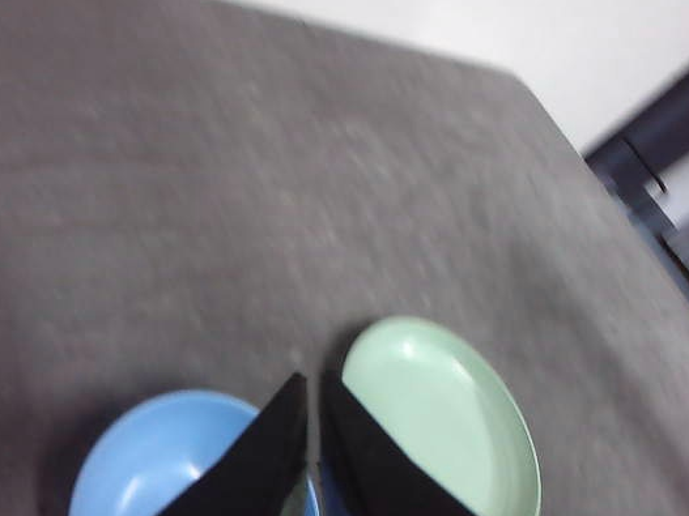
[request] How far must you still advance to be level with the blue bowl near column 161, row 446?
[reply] approximately 18.5 cm
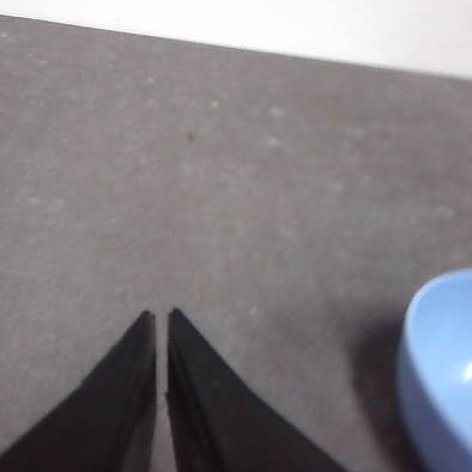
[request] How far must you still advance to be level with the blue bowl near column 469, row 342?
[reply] approximately 12.7 cm
